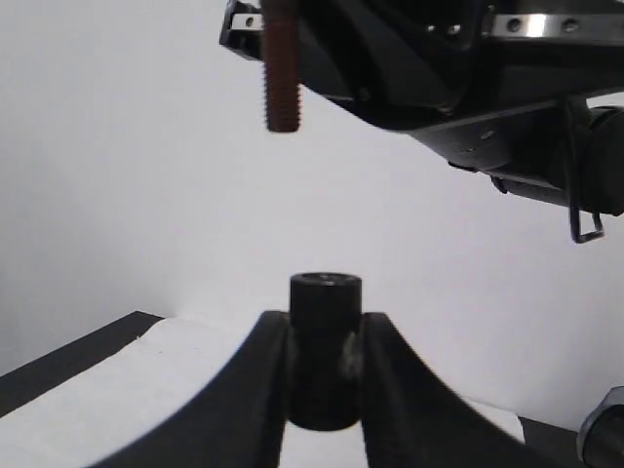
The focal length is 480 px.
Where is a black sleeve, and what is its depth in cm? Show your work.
Pixel: (326, 295)
Edge pixels: (325, 272), (325, 430)
Size in pixels = 430 - 272 = 158 px
True size ~ 3.3 cm
Distance = focal length * true size / size in pixels = 480 * 3.3 / 158 = 10.0 cm
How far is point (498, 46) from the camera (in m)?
0.139
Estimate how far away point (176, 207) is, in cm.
79.4
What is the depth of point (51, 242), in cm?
87.1
